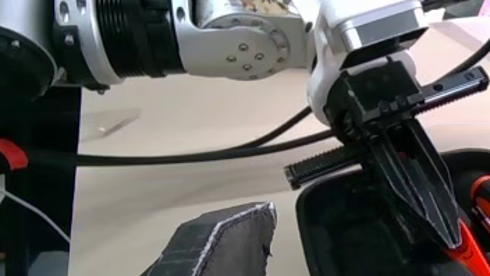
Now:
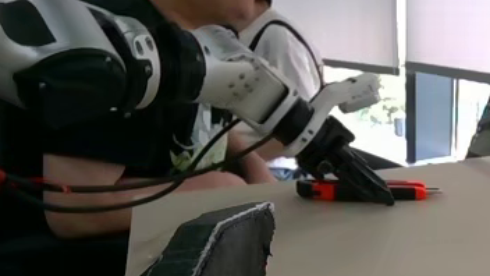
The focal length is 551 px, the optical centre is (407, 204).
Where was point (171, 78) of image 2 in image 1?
moved
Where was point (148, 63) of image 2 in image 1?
moved
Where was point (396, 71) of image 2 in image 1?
out of view
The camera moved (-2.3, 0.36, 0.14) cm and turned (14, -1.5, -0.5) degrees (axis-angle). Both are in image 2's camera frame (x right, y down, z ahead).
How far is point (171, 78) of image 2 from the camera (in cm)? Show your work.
Match in image 1: it moved, so can't triangulate
Depth by eye: about 41.8 cm
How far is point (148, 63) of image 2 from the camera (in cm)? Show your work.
Match in image 1: it moved, so can't triangulate
Depth by eye: about 38.7 cm
